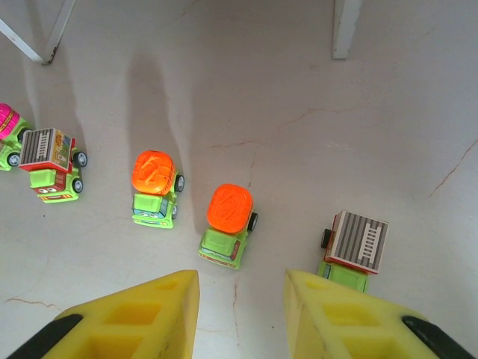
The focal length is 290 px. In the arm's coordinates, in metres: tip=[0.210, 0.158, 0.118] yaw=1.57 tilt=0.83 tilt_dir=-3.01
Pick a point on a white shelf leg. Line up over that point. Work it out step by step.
White shelf leg: pixel (340, 22)
Spot straight below the gripper: (263, 286)
Error right in the picture ≈ 0.061 m
Error up in the picture ≈ 0.175 m
Picture right, in the arm's axes = (cos(yaw), sin(yaw)) = (cos(1.57), sin(1.57)) = (0.001, 1.000)
Picture up, in the arm's axes = (-sin(yaw), cos(yaw)) = (-1.000, 0.001)
Move = error right * picture right + error up * picture up = 0.061 * (0.001, 1.000) + 0.175 * (-1.000, 0.001) = (-0.175, 0.061) m
Goal = tip + move = (0.210, 0.158) + (-0.175, 0.061) = (0.035, 0.219) m
Distance to move = sqrt((-0.175)^2 + 0.061^2) = 0.185 m
Lined up to begin with (within 0.02 m)? 0.185 >= 0.02, so no
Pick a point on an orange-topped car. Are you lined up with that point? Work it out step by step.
Orange-topped car: pixel (231, 217)
Spot straight below the gripper: (263, 286)
Error right in the picture ≈ -0.016 m
Error up in the picture ≈ 0.039 m
Picture right, in the arm's axes = (cos(yaw), sin(yaw)) = (cos(1.57), sin(1.57)) = (0.001, 1.000)
Picture up, in the arm's axes = (-sin(yaw), cos(yaw)) = (-1.000, 0.001)
Move = error right * picture right + error up * picture up = -0.016 * (0.001, 1.000) + 0.039 * (-1.000, 0.001) = (-0.039, -0.016) m
Goal = tip + move = (0.210, 0.158) + (-0.039, -0.016) = (0.171, 0.142) m
Distance to move = sqrt((-0.039)^2 + (-0.016)^2) = 0.042 m
Lined up (within 0.02 m)? 0.042 >= 0.02, so no
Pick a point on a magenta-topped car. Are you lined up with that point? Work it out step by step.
Magenta-topped car: pixel (13, 126)
Spot straight below the gripper: (263, 286)
Error right in the picture ≈ -0.206 m
Error up in the picture ≈ 0.124 m
Picture right, in the arm's axes = (cos(yaw), sin(yaw)) = (cos(1.57), sin(1.57)) = (0.001, 1.000)
Picture up, in the arm's axes = (-sin(yaw), cos(yaw)) = (-1.000, 0.001)
Move = error right * picture right + error up * picture up = -0.206 * (0.001, 1.000) + 0.124 * (-1.000, 0.001) = (-0.124, -0.206) m
Goal = tip + move = (0.210, 0.158) + (-0.124, -0.206) = (0.086, -0.048) m
Distance to move = sqrt((-0.124)^2 + (-0.206)^2) = 0.240 m
Lined up (within 0.02 m)? 0.240 >= 0.02, so no
